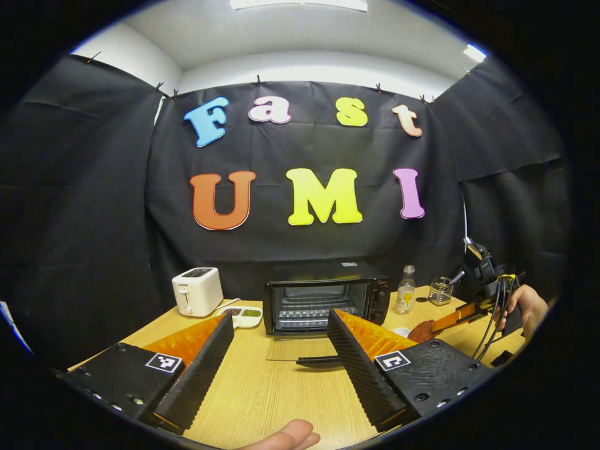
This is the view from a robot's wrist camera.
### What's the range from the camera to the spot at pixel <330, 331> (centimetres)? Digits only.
13.1

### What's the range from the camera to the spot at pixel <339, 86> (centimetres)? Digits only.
89.4

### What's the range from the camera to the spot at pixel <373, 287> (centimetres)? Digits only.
44.0

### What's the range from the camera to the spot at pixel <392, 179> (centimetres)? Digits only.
84.9

